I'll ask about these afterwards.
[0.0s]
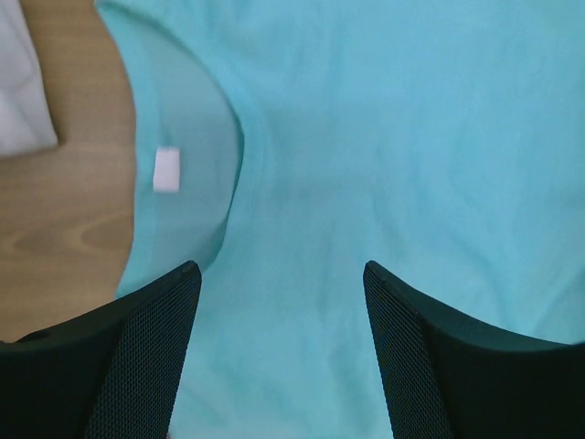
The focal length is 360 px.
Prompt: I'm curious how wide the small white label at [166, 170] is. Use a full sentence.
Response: The width of the small white label at [166, 170] is 15 mm.

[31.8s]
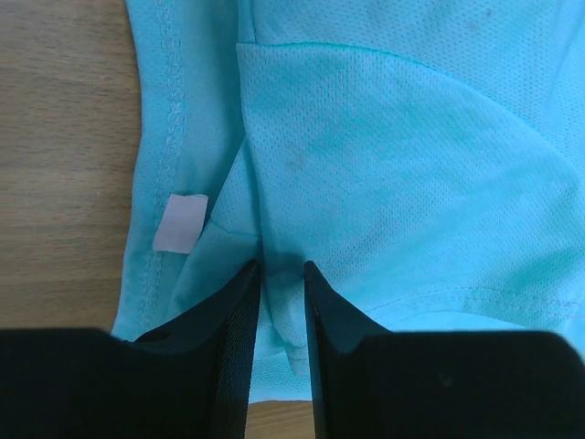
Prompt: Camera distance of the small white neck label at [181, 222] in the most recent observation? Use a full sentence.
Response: Relative to the camera, the small white neck label at [181, 222] in the most recent observation sits at a depth of 126 mm.

